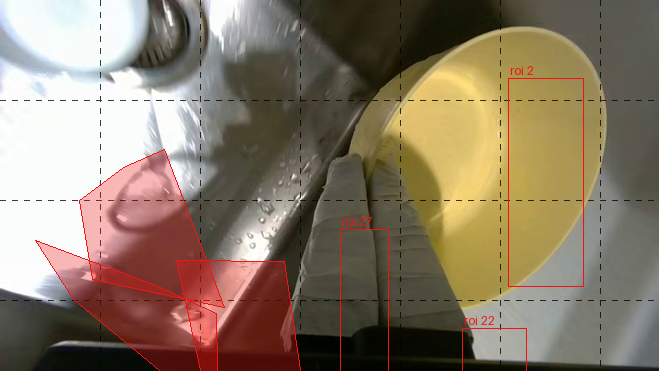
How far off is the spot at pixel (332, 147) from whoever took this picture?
roughly 42.3 centimetres
